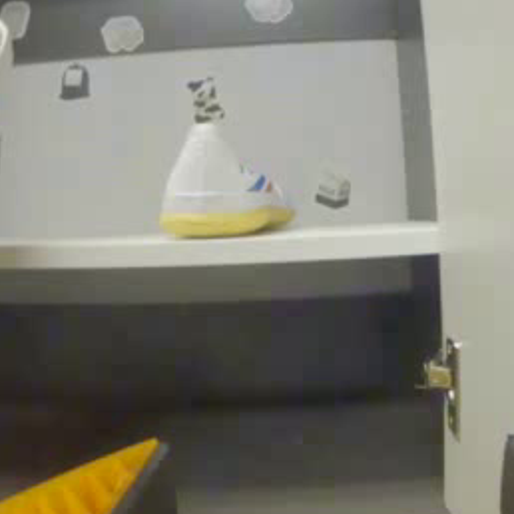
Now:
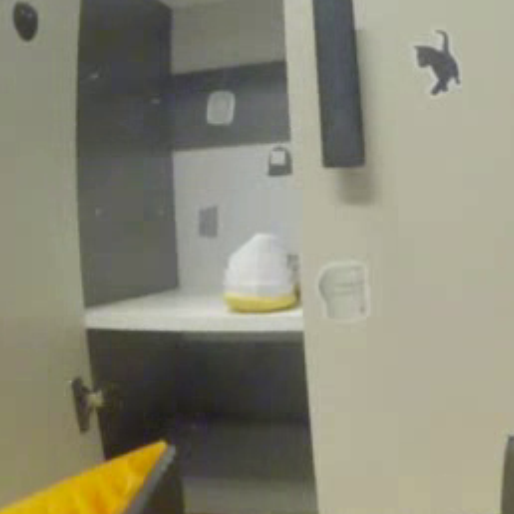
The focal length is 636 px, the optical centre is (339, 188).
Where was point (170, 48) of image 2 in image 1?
out of view
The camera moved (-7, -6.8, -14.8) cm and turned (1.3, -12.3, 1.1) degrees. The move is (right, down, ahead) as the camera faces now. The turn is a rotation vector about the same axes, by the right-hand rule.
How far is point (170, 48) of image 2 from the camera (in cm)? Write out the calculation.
Same point in image 1: out of view, so can't triangulate
Depth by eye ≈ 86.0 cm
